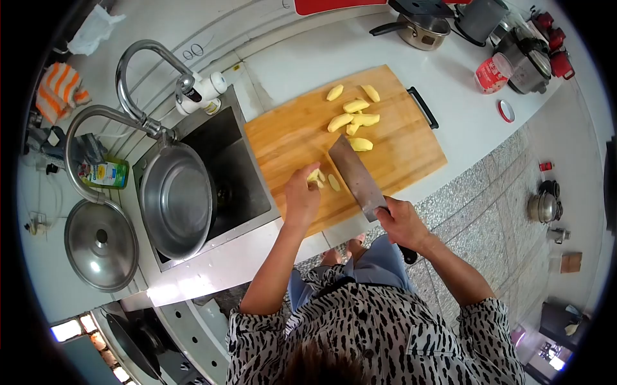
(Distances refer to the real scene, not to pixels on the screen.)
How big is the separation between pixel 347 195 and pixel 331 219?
0.194 ft

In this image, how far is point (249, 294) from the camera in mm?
273

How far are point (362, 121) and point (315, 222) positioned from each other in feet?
0.779

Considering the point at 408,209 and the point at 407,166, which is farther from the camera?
the point at 407,166

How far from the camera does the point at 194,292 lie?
44.1 cm

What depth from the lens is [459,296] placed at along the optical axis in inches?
9.83

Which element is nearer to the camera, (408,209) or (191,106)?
(408,209)

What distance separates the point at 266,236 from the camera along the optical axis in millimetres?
437

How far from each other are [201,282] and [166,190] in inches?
13.68

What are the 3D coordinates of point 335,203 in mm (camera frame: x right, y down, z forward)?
(32, 35, 408)

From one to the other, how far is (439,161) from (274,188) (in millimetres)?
383

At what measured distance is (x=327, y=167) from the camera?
1.365 ft

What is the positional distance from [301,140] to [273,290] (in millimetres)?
305

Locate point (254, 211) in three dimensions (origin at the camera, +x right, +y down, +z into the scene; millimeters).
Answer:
(-223, 82, 648)

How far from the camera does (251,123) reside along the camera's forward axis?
0.436 m

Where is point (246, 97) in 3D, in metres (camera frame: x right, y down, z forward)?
(-0.198, -0.242, 0.470)

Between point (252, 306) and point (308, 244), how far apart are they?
19.8 centimetres

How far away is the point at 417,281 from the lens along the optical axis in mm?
1239

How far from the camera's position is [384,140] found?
40.8 centimetres

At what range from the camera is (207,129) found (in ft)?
2.211

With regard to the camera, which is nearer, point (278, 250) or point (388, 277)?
point (278, 250)
